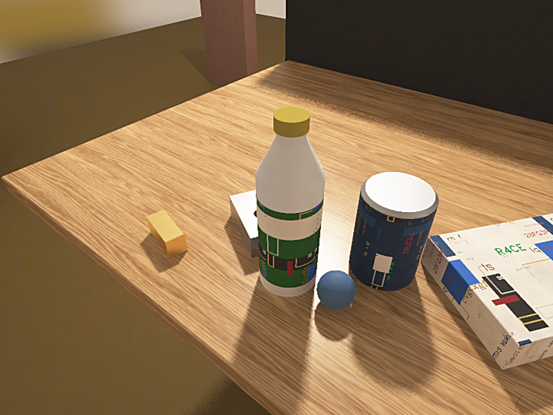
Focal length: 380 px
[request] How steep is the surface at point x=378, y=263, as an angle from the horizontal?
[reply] Approx. 90 deg.
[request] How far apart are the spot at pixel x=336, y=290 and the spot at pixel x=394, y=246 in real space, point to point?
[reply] Approx. 2.7 inches.
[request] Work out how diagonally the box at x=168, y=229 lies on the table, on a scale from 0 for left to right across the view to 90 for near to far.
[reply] Approx. 53 deg.
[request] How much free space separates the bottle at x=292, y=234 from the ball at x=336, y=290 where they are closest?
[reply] Approx. 0.4 inches.
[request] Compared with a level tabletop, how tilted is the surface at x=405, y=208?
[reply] Approx. 2 deg.
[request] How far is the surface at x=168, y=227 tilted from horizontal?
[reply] Approx. 0 deg.
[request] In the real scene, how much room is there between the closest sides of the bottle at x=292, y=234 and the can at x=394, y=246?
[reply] Approx. 1.5 inches.
